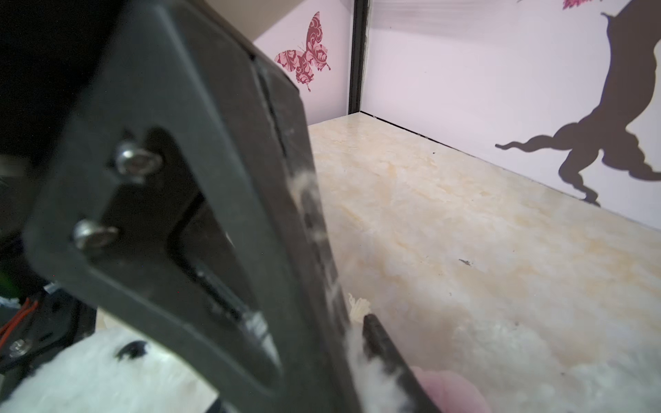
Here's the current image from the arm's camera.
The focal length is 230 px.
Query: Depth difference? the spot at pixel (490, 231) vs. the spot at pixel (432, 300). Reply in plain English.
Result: With the spot at pixel (432, 300) set to zero depth, the spot at pixel (490, 231) sits at 0.085 m.
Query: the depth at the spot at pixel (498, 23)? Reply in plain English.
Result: The spot at pixel (498, 23) lies at roughly 0.467 m from the camera.
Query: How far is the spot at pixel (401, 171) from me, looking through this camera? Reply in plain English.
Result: From the lens, the spot at pixel (401, 171) is about 0.492 m away.
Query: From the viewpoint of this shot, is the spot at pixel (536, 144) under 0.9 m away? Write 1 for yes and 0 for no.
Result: 1
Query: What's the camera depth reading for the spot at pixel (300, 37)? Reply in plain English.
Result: The z-distance from the camera to the spot at pixel (300, 37) is 0.645 m.
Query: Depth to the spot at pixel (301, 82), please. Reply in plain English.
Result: The estimated depth of the spot at pixel (301, 82) from the camera is 0.705 m.
